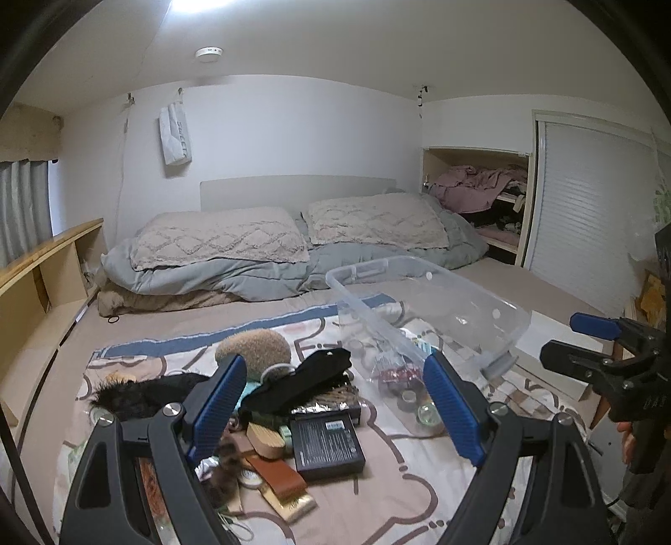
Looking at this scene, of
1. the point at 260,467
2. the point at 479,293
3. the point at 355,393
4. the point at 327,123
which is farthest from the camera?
the point at 327,123

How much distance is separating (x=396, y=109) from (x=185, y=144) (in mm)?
1245

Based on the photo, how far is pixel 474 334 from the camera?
519mm

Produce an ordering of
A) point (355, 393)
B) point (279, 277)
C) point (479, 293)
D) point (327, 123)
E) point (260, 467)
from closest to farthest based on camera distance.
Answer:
point (260, 467)
point (355, 393)
point (479, 293)
point (279, 277)
point (327, 123)

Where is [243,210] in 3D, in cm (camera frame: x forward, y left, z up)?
(103.6, 38.8, 33.6)

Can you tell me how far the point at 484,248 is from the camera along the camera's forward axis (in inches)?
47.57

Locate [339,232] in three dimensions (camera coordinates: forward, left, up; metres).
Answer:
(1.033, -0.028, 0.223)

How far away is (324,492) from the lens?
0.289m

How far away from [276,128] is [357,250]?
766 millimetres

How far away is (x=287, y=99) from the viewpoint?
1.055m

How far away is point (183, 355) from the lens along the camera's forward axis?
53.5 cm

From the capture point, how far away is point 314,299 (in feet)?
2.918

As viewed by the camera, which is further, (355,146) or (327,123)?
(355,146)

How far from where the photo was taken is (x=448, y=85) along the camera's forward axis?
37.64 inches

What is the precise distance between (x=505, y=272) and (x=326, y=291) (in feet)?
2.825

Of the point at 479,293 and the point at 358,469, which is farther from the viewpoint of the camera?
the point at 479,293

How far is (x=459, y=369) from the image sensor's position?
0.923ft

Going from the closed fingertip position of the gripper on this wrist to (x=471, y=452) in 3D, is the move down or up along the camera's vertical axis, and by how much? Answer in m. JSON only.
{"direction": "down", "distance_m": 0.020}

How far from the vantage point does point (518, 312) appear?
379 mm

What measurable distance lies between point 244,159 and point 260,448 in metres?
1.215

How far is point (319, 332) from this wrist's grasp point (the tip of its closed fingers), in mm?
541

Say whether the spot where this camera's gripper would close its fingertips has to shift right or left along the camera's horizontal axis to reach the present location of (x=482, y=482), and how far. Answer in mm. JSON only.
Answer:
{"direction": "right", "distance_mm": 39}

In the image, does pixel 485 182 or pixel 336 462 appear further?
pixel 485 182

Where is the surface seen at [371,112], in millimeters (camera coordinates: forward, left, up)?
(1268, -228, 1047)

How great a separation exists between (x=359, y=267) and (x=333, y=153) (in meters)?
0.975

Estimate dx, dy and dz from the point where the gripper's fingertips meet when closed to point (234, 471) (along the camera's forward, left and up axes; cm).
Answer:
(15.1, 14.1, -22.7)

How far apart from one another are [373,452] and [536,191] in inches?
50.99
